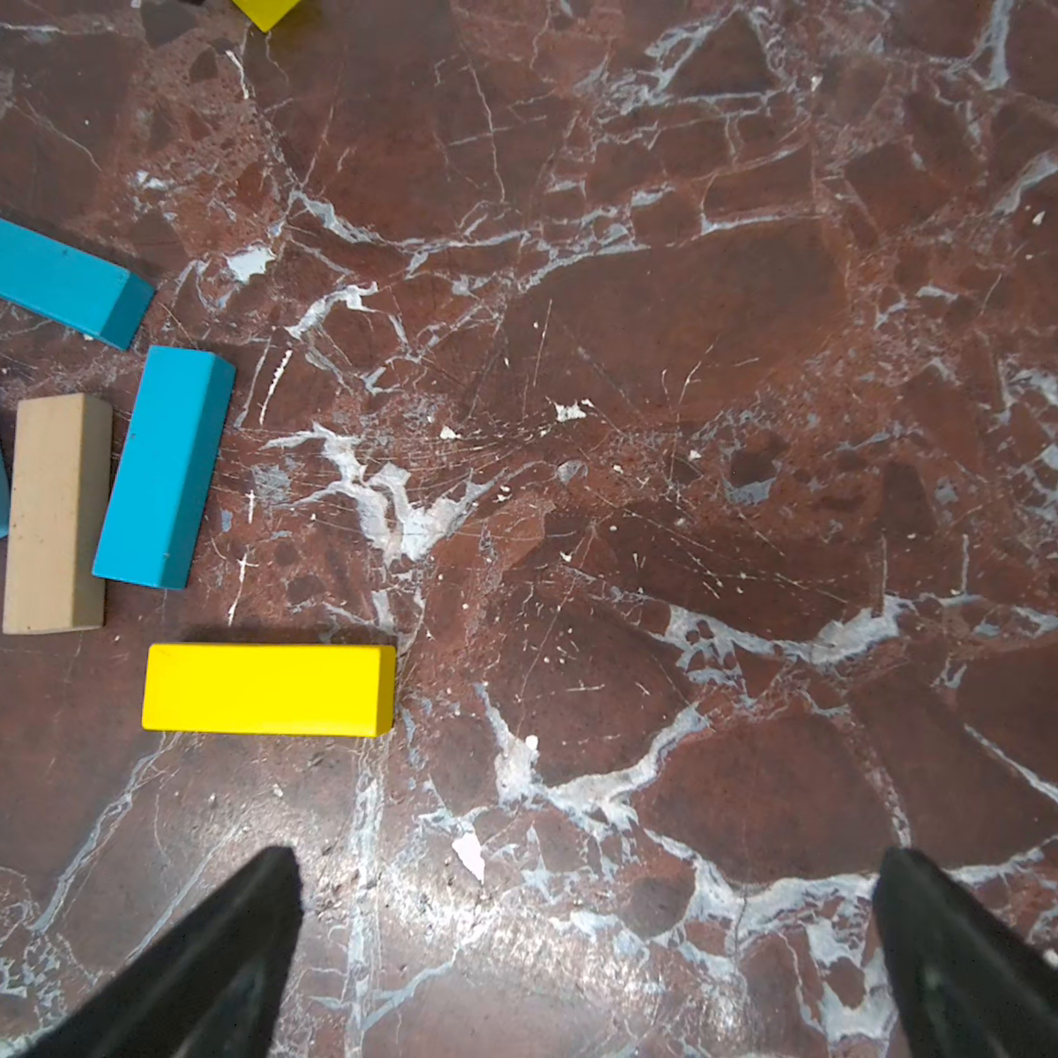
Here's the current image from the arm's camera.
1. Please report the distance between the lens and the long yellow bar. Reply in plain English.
The long yellow bar has a depth from the camera of 22.0 centimeters.
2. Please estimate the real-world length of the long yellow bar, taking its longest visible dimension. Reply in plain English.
The estimated length of the long yellow bar is 9.6 centimeters.
